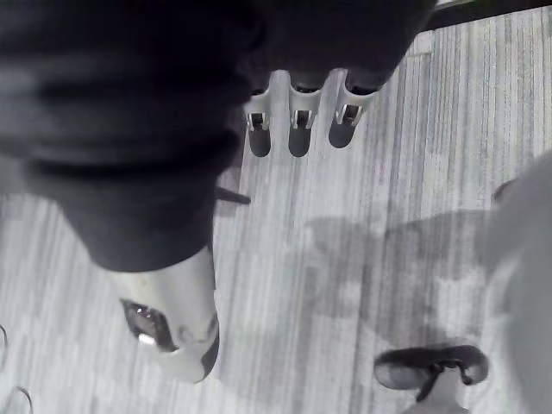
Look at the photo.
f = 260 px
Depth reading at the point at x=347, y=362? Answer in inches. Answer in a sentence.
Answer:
It's 22.0 in away.
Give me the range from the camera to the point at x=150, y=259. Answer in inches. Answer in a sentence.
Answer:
Its depth is about 2.8 in.
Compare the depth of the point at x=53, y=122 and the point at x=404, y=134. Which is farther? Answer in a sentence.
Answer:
I think the point at x=404, y=134.
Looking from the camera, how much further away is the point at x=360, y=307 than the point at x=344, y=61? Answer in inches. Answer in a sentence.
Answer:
The point at x=360, y=307 is farther by 19.7 in.
